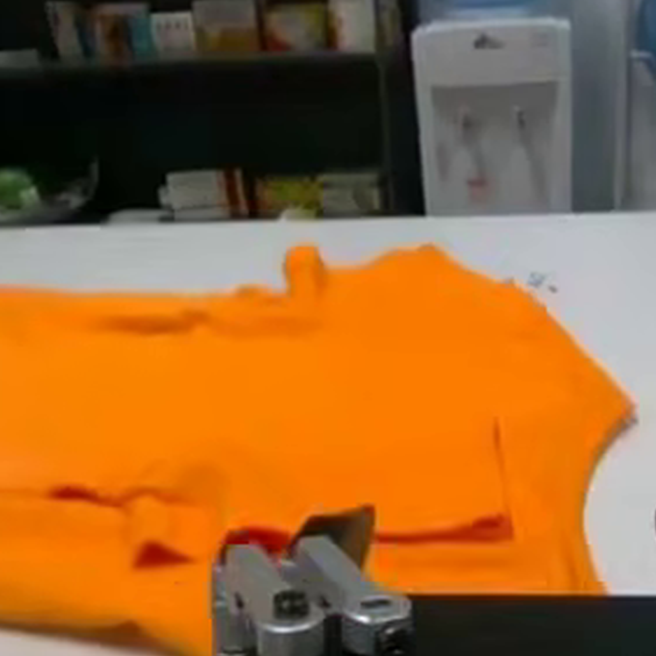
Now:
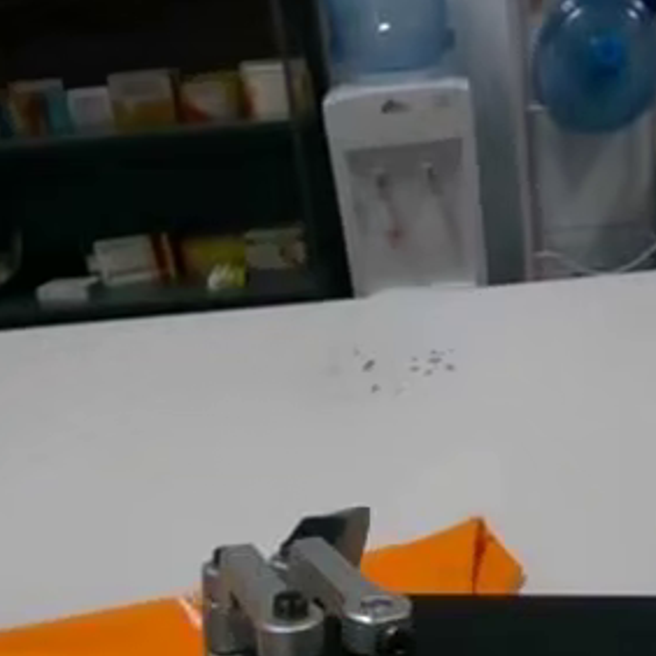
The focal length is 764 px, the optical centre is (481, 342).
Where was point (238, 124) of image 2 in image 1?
[322, 54]
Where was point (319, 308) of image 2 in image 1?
[400, 223]
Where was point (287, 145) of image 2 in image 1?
[371, 82]
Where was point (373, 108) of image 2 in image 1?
[464, 42]
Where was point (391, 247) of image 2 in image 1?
[473, 198]
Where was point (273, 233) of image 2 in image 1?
[348, 177]
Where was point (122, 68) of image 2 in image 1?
out of view
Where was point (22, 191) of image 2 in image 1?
[101, 117]
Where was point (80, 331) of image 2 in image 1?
[134, 232]
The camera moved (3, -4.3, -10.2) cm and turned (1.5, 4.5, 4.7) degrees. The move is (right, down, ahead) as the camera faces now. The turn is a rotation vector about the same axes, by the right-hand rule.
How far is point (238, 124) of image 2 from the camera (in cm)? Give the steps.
In image 1: (322, 54)
Lens distortion: small
Corrected for the turn = (322, 54) rotated by (-1.5, -4.5, -4.7) degrees = (237, 87)
Parallax in y = 87 − 124 = -37 px
Pixels from centre = 87 − 342 = -255 px
Depth = (focal length × move down − pixels from centre × move ahead) / parallax = (764 × (-4.3) − (-255) × (-10.2)) / (-37) = (-3285.2 − 2601) / (-37) = -5886.2 / (-37) = 159.1 cm
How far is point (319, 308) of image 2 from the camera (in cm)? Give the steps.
In image 1: (400, 223)
Lens distortion: small
Corrected for the turn = (400, 223) rotated by (-1.5, -4.5, -4.7) degrees = (330, 252)
Parallax in y = 252 − 308 = -56 px
Pixels from centre = 252 − 342 = -90 px
Depth = (focal length × move down − pixels from centre × move ahead) / parallax = (764 × (-4.3) − (-90) × (-10.2)) / (-56) = (-3285.2 − 918) / (-56) = -4203.2 / (-56) = 75.1 cm
